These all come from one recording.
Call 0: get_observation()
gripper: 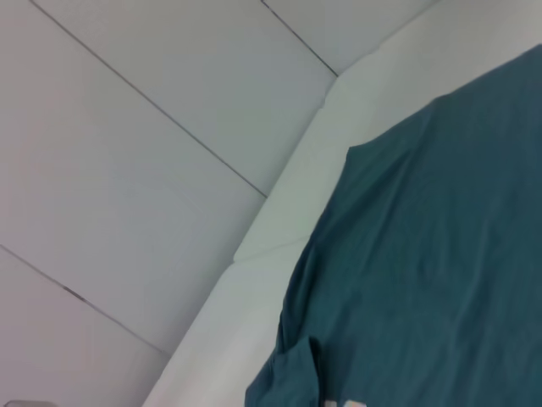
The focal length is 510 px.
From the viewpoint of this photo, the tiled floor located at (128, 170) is 101.1 centimeters away.
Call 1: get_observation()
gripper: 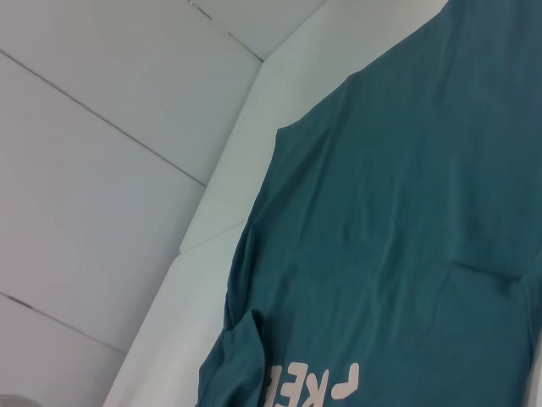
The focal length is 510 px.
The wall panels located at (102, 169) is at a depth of 105.7 centimeters.
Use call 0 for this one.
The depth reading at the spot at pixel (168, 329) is 100.3 centimeters.
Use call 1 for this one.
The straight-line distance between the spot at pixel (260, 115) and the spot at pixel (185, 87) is 21.4 centimeters.
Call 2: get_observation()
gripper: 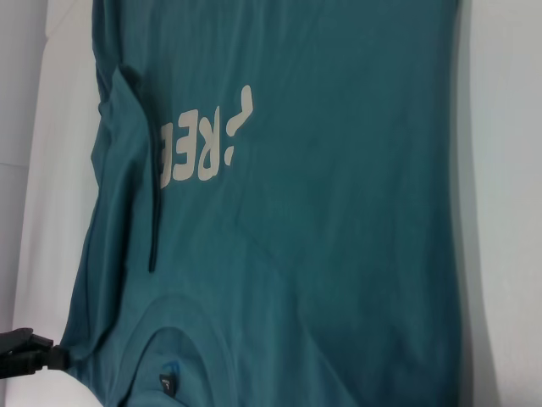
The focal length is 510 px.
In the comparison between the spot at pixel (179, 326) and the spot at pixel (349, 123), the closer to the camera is the spot at pixel (349, 123).
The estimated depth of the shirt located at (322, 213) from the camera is 26.7 centimeters.
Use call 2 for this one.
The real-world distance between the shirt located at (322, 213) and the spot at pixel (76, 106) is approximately 50.8 centimeters.
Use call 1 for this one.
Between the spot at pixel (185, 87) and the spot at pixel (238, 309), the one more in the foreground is the spot at pixel (238, 309).
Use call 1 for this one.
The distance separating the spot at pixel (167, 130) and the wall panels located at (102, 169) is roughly 17.7 centimeters.
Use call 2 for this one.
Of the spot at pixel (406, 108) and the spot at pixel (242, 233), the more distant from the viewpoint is the spot at pixel (242, 233).
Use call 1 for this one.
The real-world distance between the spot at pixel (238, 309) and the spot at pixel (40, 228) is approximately 49.8 centimeters.
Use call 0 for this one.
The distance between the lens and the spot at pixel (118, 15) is 103.4 centimeters.
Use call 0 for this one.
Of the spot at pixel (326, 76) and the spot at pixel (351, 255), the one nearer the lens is the spot at pixel (351, 255).
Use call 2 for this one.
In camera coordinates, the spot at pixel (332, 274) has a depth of 25.4 centimeters.
